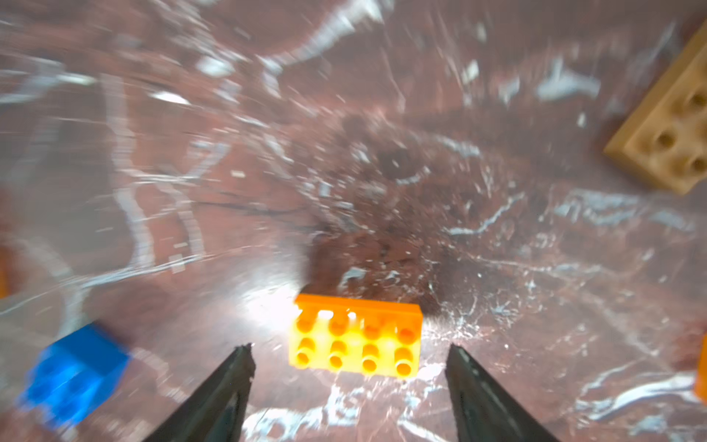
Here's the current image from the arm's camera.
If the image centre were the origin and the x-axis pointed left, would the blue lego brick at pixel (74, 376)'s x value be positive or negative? positive
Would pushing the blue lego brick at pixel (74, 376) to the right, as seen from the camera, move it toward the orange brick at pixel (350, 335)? yes
